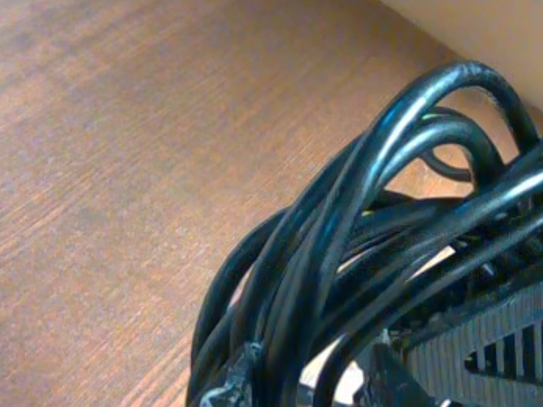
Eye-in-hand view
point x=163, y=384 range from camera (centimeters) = 39.0
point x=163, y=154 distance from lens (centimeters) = 50.7
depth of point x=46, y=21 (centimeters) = 56.5
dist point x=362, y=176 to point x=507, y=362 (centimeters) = 6.7
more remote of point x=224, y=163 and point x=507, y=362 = point x=224, y=163
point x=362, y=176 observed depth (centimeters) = 9.5
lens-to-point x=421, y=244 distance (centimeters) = 11.0
